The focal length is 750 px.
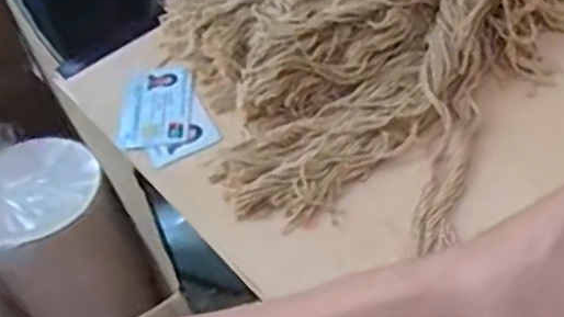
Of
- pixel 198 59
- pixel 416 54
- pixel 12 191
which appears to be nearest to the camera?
pixel 416 54

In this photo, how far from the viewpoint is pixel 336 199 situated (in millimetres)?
538

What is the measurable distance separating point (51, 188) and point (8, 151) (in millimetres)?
83

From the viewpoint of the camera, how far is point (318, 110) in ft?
1.92

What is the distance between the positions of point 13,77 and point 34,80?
0.03 meters

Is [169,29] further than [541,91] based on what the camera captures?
Yes

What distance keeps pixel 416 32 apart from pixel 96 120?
0.31 metres

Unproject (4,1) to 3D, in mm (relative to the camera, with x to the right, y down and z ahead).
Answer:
(-371, -213, 1086)

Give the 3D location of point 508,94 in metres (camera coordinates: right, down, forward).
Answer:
(0.180, -0.051, 0.579)

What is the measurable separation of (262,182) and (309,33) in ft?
0.42

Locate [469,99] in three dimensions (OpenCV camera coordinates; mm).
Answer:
(146, -46, 571)

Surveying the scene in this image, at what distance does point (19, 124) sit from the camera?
4.030 ft

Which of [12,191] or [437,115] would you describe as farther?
[12,191]

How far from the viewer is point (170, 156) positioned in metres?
0.60

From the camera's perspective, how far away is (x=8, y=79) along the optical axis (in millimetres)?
1175

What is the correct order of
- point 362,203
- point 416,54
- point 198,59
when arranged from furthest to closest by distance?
point 198,59, point 416,54, point 362,203

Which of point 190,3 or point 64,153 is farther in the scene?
point 64,153

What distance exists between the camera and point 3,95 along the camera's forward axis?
1.19m

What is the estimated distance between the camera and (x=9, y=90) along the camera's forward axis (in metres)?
1.18

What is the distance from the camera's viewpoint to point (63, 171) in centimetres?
103.3

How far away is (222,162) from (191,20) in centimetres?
15.7

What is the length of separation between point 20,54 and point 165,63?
0.55 metres

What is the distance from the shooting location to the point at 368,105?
22.65 inches
